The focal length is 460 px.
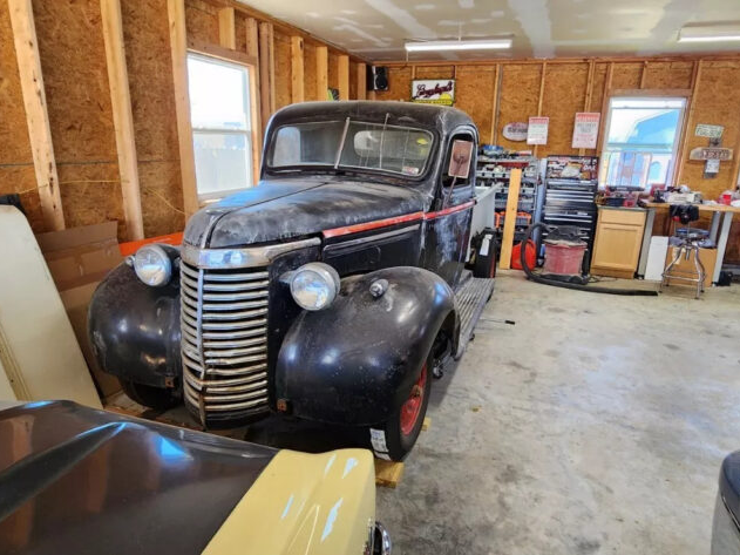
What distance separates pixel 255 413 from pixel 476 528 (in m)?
1.00

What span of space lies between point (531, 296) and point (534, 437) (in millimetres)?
2882

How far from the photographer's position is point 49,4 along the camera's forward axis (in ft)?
10.2

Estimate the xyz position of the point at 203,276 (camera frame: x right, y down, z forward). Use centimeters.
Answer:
(-61, 0, 172)

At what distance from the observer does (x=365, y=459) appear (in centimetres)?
91

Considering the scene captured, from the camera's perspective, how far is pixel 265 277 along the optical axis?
5.77 feet

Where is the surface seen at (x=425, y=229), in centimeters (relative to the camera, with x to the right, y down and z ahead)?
(34, -29, 272)

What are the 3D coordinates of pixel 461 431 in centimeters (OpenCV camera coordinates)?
(51, 84, 248)

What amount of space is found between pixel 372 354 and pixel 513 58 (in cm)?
655

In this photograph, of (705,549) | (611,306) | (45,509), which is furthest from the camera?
(611,306)

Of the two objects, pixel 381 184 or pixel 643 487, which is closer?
pixel 643 487

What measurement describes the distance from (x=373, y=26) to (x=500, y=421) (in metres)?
4.64

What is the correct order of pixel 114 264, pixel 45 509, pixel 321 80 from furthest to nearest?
1. pixel 321 80
2. pixel 114 264
3. pixel 45 509

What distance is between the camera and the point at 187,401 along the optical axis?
1833 mm

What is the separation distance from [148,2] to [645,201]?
5892 mm

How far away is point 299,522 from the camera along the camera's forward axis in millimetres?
683

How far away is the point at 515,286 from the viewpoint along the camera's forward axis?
5.46 m

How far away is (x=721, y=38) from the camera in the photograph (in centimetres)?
483

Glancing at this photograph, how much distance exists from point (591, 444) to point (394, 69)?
22.0 ft

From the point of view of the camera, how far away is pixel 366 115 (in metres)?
2.80

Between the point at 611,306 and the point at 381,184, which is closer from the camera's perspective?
the point at 381,184

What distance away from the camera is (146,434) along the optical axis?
0.87m

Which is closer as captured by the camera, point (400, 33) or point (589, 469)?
point (589, 469)
